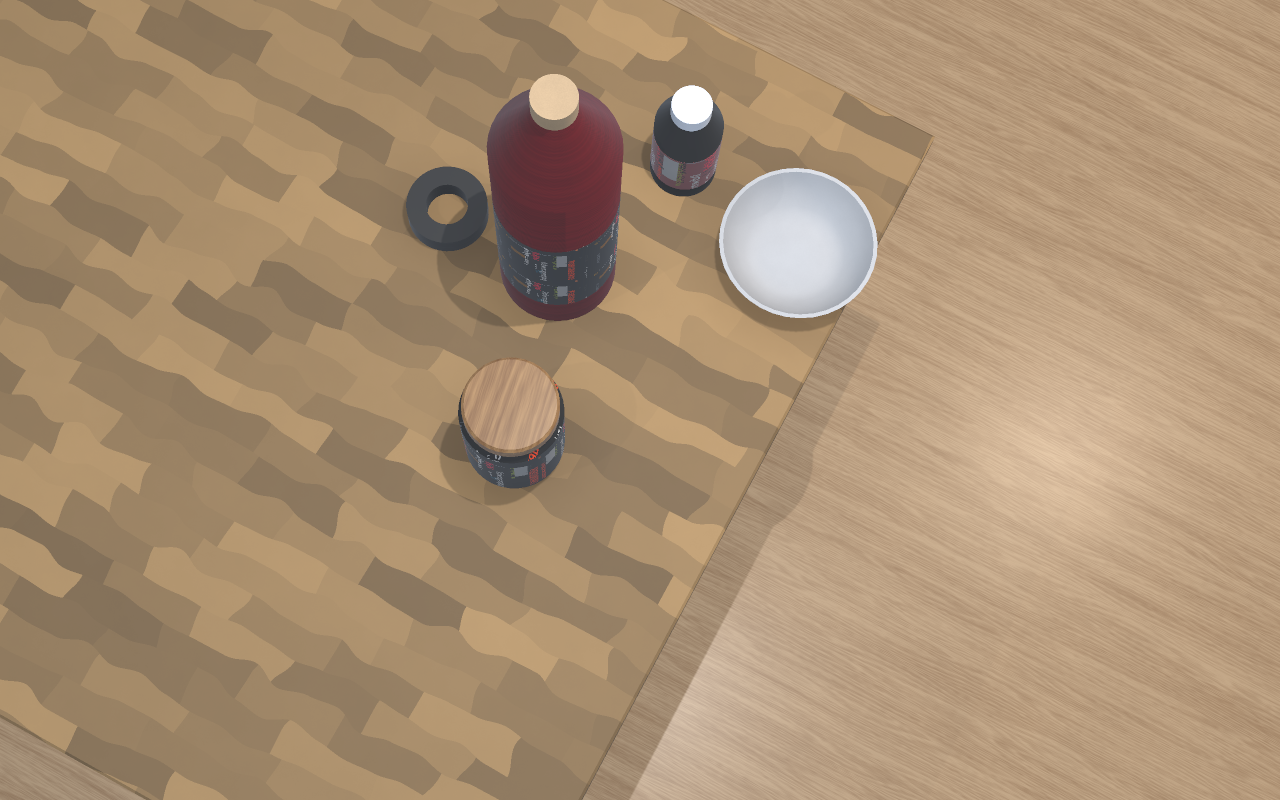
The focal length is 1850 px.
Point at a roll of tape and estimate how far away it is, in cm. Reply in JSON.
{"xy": [442, 186], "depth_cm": 140.8}
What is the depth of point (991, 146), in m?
2.270
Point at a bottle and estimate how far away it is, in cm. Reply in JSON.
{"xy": [686, 142], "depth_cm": 134.4}
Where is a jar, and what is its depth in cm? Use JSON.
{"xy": [512, 422], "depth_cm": 126.8}
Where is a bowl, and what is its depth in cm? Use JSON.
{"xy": [798, 243], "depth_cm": 142.0}
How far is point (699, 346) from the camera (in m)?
1.400
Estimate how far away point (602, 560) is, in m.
1.355
